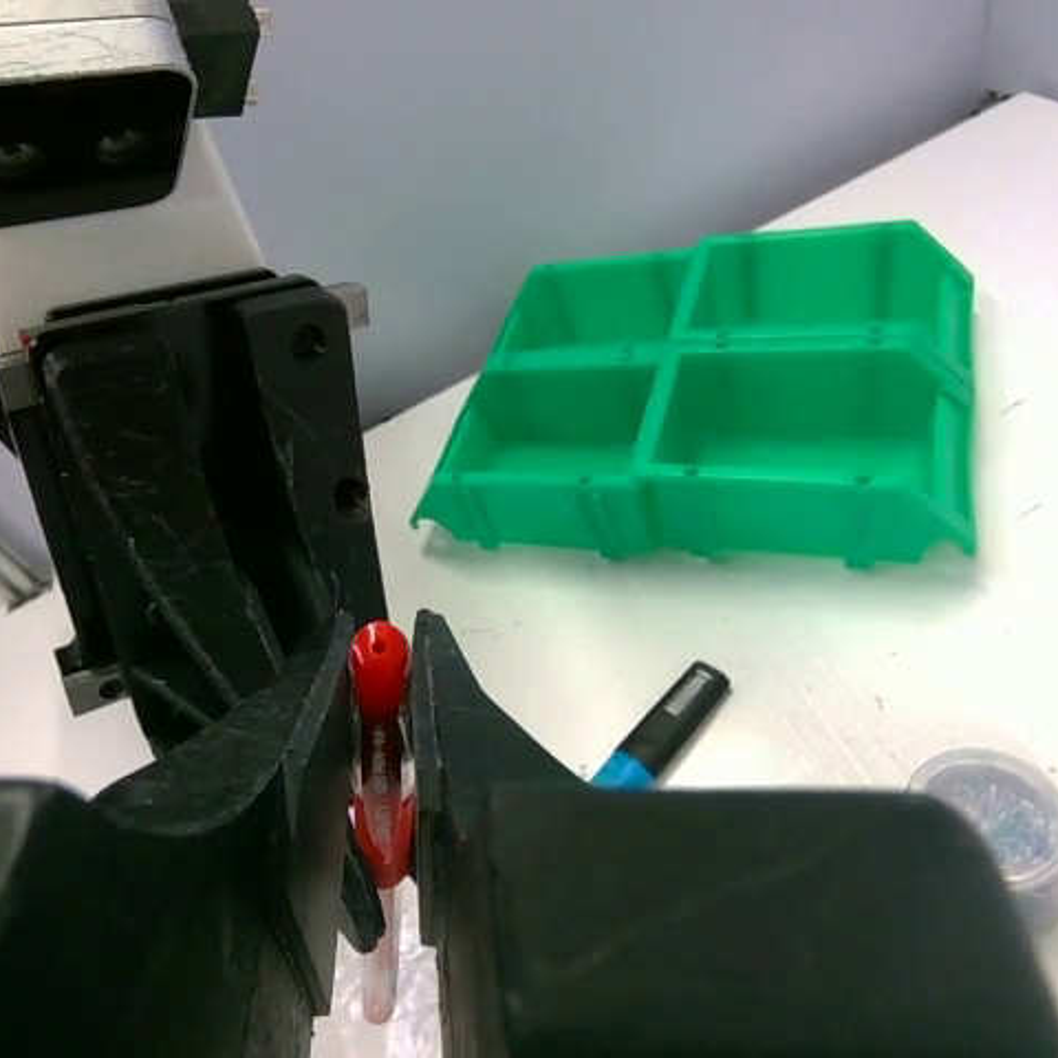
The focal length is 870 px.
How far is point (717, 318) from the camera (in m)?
0.643
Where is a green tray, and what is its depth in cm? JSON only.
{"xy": [739, 391], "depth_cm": 56.2}
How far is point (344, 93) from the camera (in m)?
0.640
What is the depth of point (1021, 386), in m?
0.544
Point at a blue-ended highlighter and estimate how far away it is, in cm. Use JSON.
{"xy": [651, 748], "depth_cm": 46.3}
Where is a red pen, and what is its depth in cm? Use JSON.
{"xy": [382, 649], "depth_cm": 12.4}
